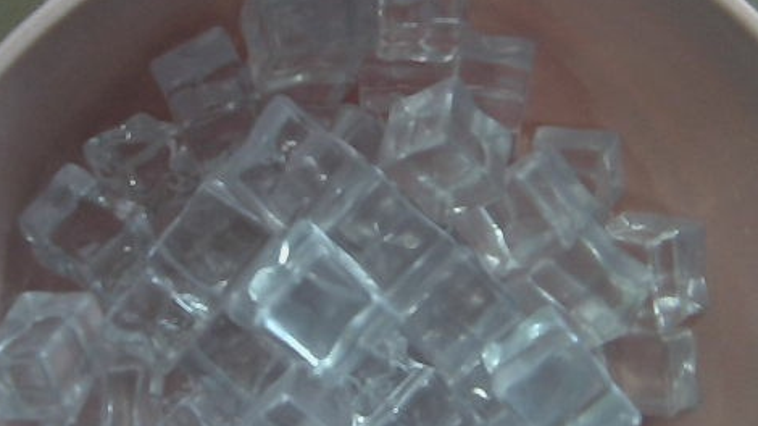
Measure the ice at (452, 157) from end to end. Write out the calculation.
Physical size ≈ 3.2 cm
Opposite edges: (398, 101), (492, 199)
Size in pixels = sqrt((492 - 398)^2 + (199 - 101)^2) = 136 px
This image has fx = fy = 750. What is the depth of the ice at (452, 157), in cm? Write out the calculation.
Distance = focal length * physical size / size in pixels = 750 * 3.2 / 136 = 17.6 cm
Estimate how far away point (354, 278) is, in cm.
15.2
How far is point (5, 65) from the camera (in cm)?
12.2
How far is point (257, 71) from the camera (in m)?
0.168
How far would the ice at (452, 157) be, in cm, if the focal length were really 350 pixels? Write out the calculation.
Distance = focal length * physical size / size in pixels = 350 * 3.2 / 136 = 8.2 cm
